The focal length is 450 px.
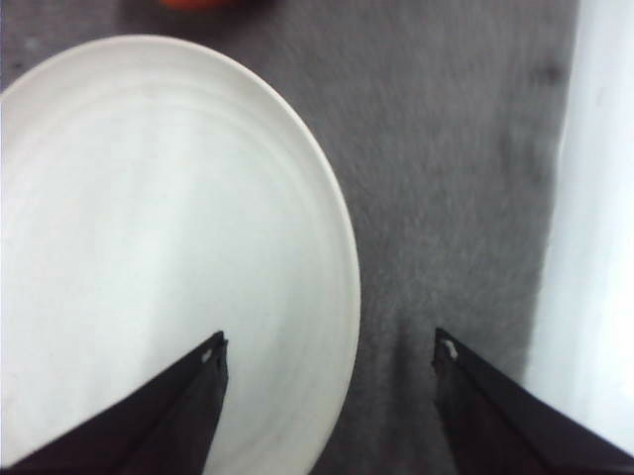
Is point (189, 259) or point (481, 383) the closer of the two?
point (481, 383)

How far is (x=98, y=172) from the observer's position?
0.213m

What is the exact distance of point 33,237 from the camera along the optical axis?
0.221m

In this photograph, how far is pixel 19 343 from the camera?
215 mm

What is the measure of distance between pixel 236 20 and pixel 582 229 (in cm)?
16.2

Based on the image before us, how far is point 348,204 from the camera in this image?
0.578 feet

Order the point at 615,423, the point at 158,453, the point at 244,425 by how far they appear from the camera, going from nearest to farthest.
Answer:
1. the point at 158,453
2. the point at 615,423
3. the point at 244,425

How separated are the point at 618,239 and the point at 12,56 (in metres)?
0.294

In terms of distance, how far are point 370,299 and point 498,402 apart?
0.084 m

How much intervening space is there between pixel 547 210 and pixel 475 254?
2.8 cm

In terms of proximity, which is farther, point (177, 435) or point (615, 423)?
point (615, 423)

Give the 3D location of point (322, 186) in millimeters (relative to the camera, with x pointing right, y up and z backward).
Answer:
(-3, 20, -179)

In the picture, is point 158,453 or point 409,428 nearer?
point 158,453

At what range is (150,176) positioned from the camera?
20.5cm

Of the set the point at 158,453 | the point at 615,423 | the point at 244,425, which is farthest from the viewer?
the point at 244,425

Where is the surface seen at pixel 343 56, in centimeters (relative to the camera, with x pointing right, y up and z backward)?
(0.5, 7.3, -18.2)

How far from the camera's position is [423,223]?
167 mm

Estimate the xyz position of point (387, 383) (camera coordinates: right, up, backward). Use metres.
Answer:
(0.021, -0.054, -0.165)

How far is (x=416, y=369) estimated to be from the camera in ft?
0.534

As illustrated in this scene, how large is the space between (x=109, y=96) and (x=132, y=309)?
97mm

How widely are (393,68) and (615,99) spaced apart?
78 mm

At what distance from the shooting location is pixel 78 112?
0.209 m

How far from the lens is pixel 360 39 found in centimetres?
18.1
